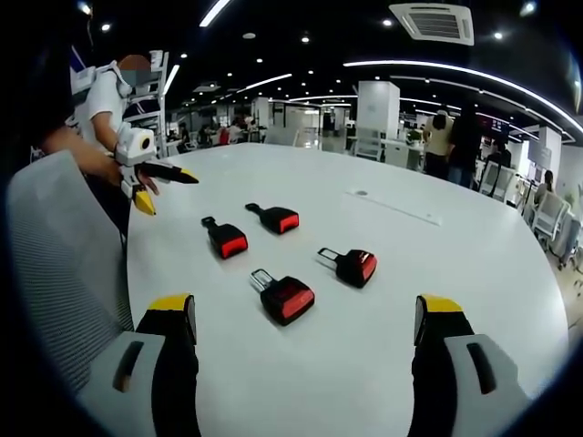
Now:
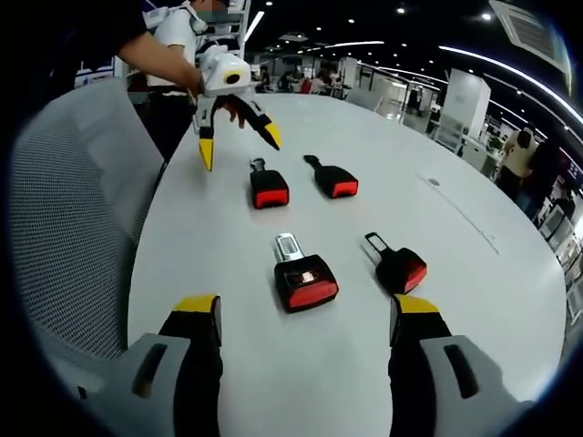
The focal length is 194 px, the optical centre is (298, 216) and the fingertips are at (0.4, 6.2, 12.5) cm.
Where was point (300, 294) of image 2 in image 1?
[288, 306]
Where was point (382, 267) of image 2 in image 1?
[339, 269]
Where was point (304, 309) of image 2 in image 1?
[295, 318]
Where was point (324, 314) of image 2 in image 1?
[311, 316]
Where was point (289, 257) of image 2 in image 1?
[266, 285]
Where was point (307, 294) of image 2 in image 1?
[293, 304]
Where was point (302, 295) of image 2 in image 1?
[290, 306]
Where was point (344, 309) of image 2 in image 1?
[324, 308]
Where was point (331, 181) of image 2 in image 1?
[275, 220]
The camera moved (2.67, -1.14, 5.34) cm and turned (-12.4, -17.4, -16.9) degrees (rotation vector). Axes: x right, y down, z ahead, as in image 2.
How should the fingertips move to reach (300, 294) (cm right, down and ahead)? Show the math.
Same point in image 1: (288, 306)
Lens distortion: too large to triangulate
Estimated depth ≈ 15.7 cm
Right of the camera ≈ 0.2 cm
Down from the camera ≈ 6.7 cm
From the fingertips = (right, down, depth) - fingertips = (0.2, 6.7, 15.7) - (0.4, 6.2, 12.5) = (-0.2, 0.5, 3.2) cm
Between the fingers? no
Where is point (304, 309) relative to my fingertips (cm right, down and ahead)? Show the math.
Same point in image 1: (295, 318)
Lens distortion: too large to triangulate
Estimated depth ≈ 16.7 cm
Right of the camera ≈ 0.6 cm
Down from the camera ≈ 8.8 cm
From the fingertips = (right, down, depth) - fingertips = (0.6, 8.8, 16.7) - (0.4, 6.2, 12.5) = (0.2, 2.6, 4.2) cm
Between the fingers? no
